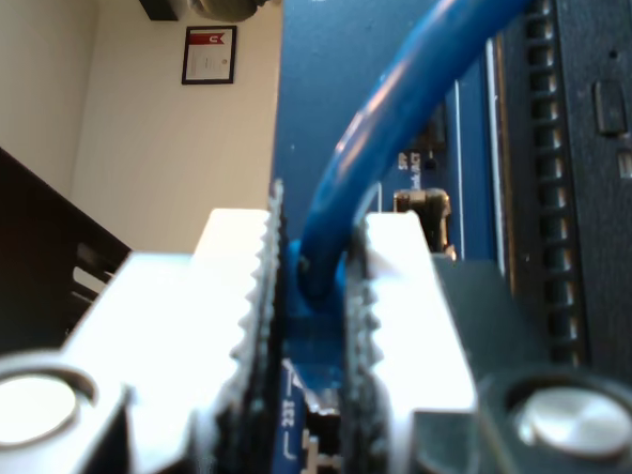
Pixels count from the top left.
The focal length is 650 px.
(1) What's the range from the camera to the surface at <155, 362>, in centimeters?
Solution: 7.1
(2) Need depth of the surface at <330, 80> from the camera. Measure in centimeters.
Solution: 15.9
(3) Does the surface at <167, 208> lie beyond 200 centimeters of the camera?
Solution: yes
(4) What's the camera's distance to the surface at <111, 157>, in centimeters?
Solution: 439.3
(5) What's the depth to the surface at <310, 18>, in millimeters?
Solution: 166
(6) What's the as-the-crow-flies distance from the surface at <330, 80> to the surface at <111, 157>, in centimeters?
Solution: 447.4
